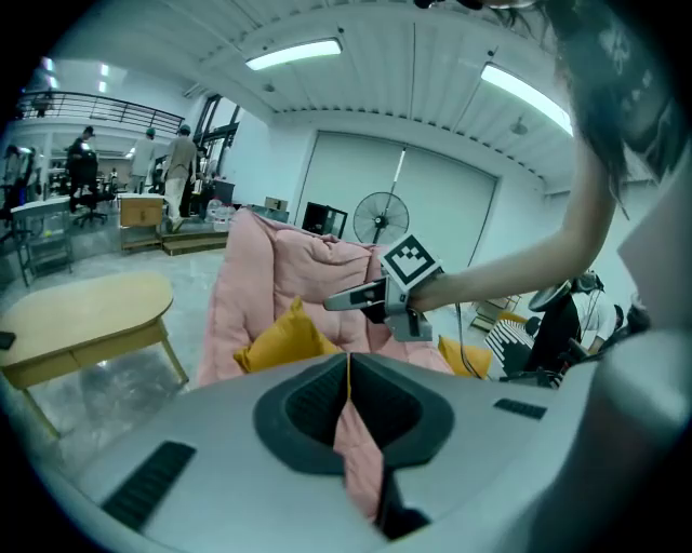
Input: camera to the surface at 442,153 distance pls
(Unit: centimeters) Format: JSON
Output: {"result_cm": 218.1}
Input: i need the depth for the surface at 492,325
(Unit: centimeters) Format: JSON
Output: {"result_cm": 211.1}
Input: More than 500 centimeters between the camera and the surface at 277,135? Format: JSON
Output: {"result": false}
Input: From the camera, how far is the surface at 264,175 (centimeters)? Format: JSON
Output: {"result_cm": 293.4}
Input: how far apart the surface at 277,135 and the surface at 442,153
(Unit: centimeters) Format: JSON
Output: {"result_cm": 325.9}
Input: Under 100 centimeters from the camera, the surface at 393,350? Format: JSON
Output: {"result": true}
